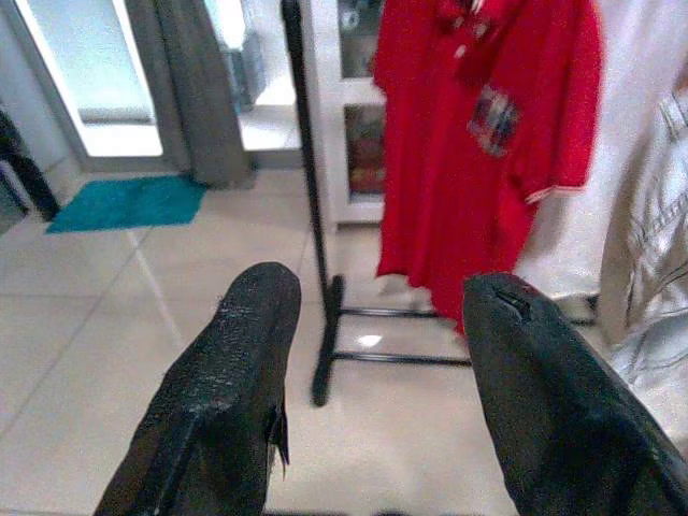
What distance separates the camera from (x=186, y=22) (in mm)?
1256

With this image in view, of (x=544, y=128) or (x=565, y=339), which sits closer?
(x=565, y=339)

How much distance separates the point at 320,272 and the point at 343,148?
1.434 feet

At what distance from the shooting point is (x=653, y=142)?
0.583 metres

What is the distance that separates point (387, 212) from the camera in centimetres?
88.3

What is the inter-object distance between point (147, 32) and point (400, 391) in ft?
4.094

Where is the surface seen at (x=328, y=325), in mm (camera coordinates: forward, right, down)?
(1058, -53, 160)

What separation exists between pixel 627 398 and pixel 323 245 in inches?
33.11

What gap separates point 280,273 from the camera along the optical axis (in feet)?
0.323

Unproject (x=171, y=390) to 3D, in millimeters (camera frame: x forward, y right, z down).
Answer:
(60, -25, 18)

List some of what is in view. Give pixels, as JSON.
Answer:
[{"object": "tile floor", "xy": [96, 313]}]

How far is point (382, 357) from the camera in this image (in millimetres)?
1024

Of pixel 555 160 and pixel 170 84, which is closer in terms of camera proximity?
pixel 555 160

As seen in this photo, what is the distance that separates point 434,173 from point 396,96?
14.7 centimetres

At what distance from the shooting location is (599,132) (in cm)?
61.2

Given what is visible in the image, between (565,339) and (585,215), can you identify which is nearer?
(565,339)

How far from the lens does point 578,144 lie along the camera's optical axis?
1.713 ft

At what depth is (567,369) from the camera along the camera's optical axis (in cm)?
6.5
